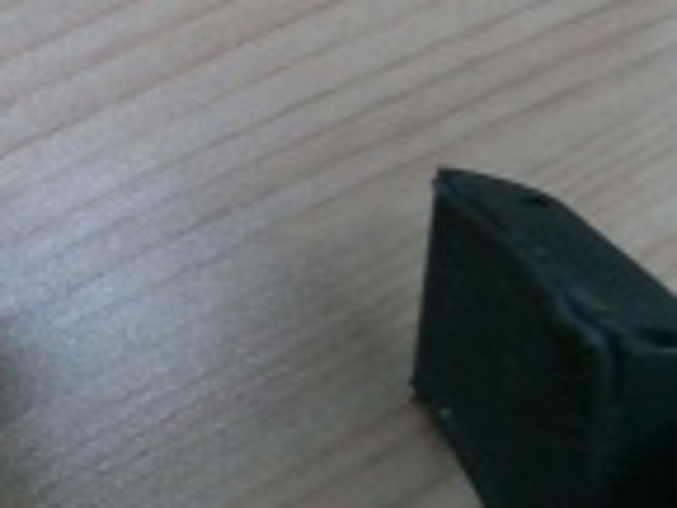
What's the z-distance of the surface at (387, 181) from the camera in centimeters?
about 12.4 cm
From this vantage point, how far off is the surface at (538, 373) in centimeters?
about 8.1 cm
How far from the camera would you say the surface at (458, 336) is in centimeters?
about 9.2 cm
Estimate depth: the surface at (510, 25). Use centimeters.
about 13.9 cm
